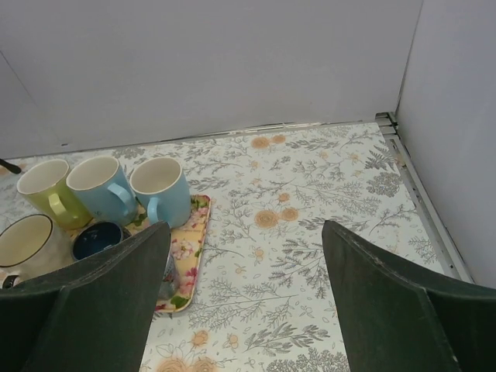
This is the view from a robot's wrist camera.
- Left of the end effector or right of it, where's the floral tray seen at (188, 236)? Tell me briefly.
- Left, that's it.
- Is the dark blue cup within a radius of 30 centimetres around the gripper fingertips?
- No.
